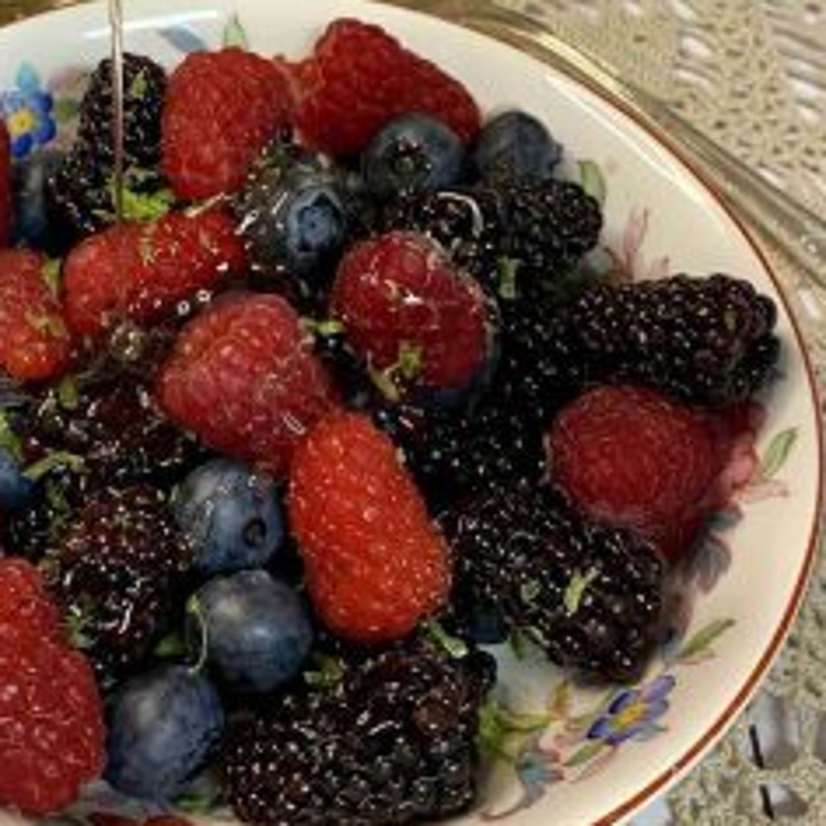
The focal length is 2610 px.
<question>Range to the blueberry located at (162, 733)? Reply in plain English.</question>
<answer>It's 31.7 cm away.</answer>
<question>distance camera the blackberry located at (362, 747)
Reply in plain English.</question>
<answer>It's about 31.0 cm away.</answer>
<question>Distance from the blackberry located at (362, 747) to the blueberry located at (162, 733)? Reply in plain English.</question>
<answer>roughly 2.5 cm</answer>
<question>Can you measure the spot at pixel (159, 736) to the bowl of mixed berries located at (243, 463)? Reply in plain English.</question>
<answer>Looks like 4.0 cm.</answer>
